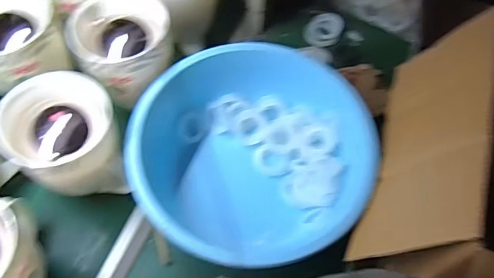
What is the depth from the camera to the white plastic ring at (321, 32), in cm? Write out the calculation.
Edges: (303, 29), (344, 29)
Physical size parallel to the image plane: about 8.9 cm
Apparent size = 344 - 303 = 41 px
Focal length: about 430 px
Distance from the camera = focal length * physical size / apparent size = 430 * 8.9 / 41 = 93.3 cm
